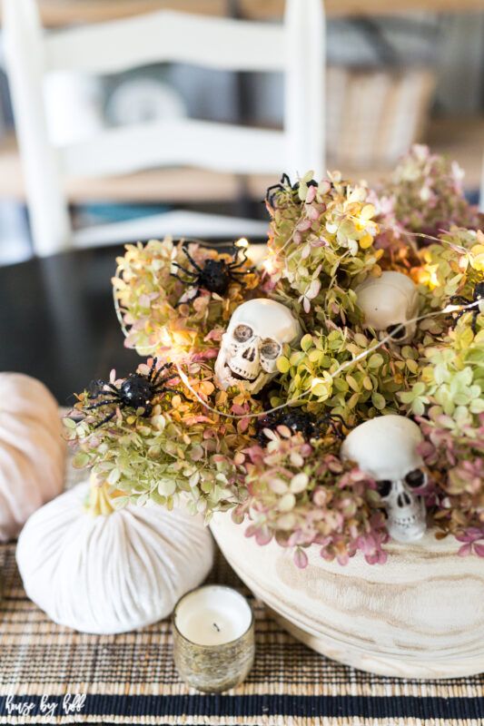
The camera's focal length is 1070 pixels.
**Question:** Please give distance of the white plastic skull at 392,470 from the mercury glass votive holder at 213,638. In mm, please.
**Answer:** 223mm

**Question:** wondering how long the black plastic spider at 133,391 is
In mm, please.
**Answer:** 67mm

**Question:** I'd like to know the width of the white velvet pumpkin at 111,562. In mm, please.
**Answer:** 149mm

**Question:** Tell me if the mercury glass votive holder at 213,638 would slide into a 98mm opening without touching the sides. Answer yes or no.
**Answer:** yes

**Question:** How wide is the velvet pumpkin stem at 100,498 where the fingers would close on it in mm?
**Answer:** 28mm

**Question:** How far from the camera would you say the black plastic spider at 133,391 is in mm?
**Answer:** 725mm

